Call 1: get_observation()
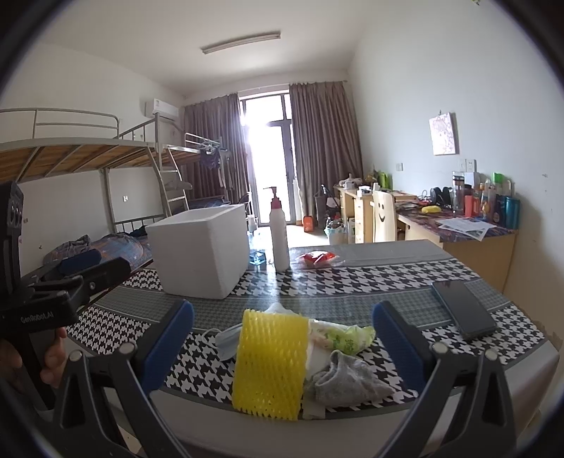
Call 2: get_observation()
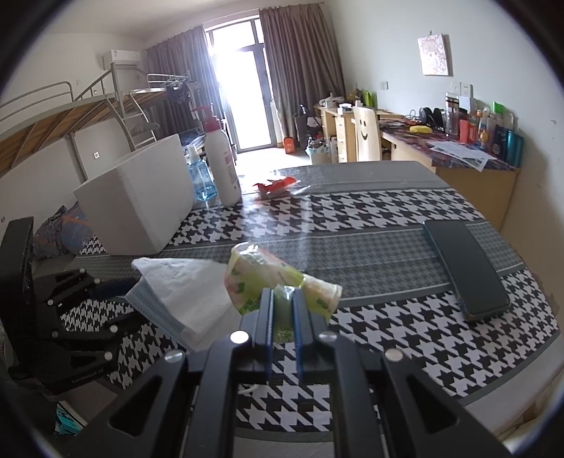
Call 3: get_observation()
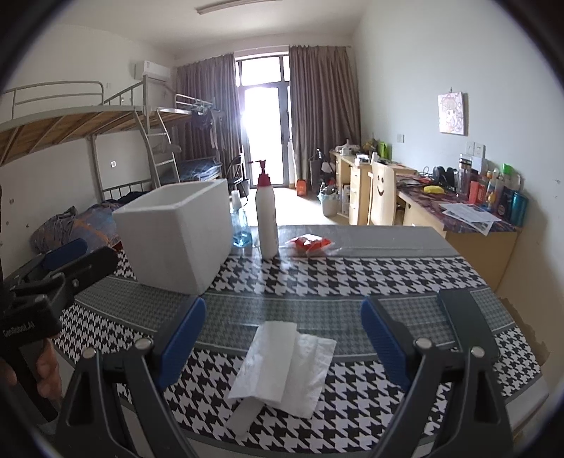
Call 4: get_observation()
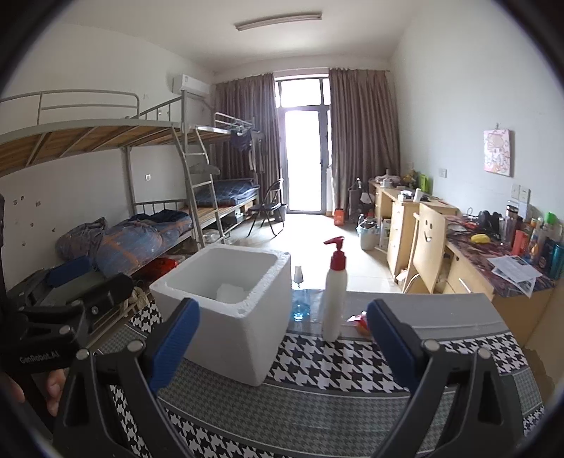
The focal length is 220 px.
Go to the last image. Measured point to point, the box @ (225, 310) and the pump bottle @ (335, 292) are 18 cm apart.
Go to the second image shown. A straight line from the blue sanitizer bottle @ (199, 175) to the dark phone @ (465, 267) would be 50 cm long.
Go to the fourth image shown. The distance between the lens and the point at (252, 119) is 344 cm.
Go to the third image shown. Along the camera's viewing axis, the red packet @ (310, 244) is 45 cm out.
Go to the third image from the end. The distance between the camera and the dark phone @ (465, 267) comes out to 18 cm.
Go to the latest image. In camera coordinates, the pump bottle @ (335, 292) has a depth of 34 cm.
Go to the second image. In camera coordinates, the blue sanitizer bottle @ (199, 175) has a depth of 43 cm.
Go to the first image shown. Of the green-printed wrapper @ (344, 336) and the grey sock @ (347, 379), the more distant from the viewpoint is the green-printed wrapper.
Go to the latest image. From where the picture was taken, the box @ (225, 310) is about 23 cm away.
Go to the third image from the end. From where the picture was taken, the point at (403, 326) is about 17 cm away.
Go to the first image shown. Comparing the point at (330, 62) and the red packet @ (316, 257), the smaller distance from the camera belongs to the red packet @ (316, 257).
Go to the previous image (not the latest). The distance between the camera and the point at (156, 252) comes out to 32 cm.
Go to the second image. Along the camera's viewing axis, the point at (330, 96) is 276 cm out.
